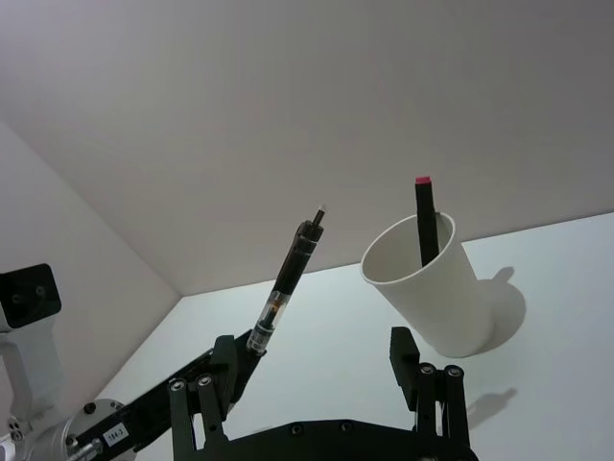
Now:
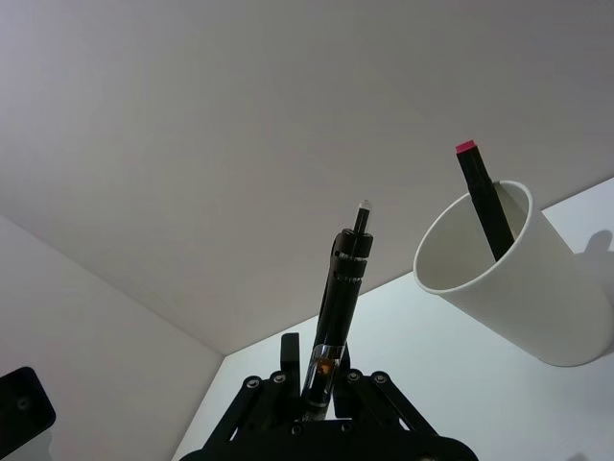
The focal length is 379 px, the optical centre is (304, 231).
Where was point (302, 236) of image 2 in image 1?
[280, 209]
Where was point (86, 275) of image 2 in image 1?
[69, 193]
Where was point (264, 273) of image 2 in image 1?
[237, 232]
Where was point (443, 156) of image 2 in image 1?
[412, 176]
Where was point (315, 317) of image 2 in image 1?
[272, 281]
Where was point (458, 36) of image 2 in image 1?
[444, 87]
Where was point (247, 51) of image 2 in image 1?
[274, 45]
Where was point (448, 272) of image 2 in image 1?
[387, 269]
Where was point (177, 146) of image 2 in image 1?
[189, 103]
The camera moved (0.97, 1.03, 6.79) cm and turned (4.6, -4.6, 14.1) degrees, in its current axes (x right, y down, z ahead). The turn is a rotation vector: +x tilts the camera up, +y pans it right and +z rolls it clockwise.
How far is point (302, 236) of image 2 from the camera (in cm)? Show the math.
Match in image 1: (280, 209)
Lens distortion: small
With the camera's turn undone = (280, 209) rotated by (-4.6, 4.6, -14.1) degrees = (309, 242)
Disparity in x = 309 - 302 = 7 px, too small to triangulate
Depth ≈ 50.4 cm
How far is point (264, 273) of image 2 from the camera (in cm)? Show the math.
Match in image 1: (237, 232)
Lens distortion: small
With the camera's turn undone = (237, 232) rotated by (-4.6, 4.6, -14.1) degrees = (273, 275)
Disparity in x = 273 - 264 = 9 px, too small to triangulate
Depth ≈ 58.9 cm
